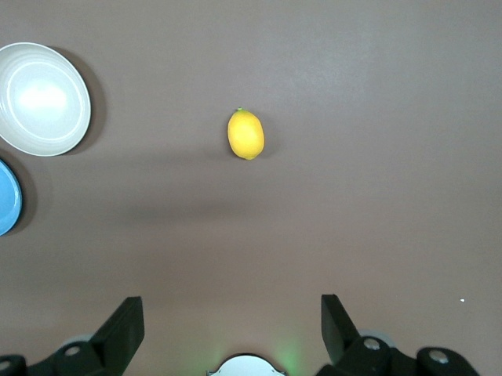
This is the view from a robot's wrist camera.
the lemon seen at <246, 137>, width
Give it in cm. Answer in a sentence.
It measures about 6.2 cm.
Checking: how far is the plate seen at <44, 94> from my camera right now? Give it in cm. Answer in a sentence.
Its depth is about 56.3 cm.
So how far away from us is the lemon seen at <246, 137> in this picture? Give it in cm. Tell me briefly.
Roughly 51.7 cm.
